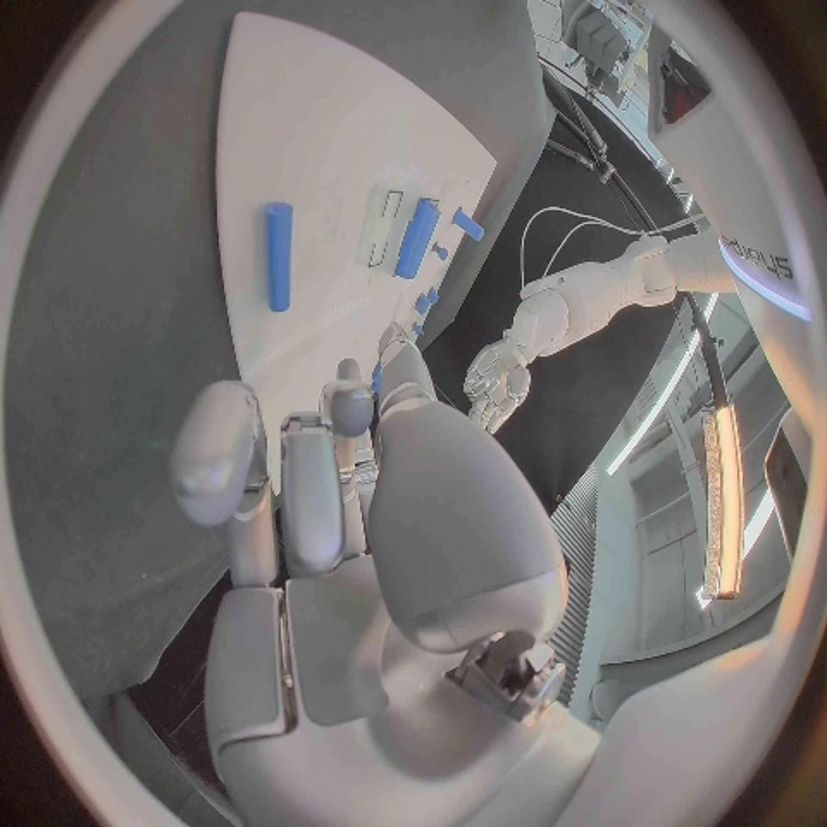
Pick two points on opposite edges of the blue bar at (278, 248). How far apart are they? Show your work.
True span ≈ 4.9 cm
Opposite edges: (278, 202), (278, 310)
Span in pixels = 310 - 202 = 108 px
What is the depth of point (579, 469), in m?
0.996
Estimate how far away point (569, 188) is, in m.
0.487
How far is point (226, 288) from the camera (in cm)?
9.6
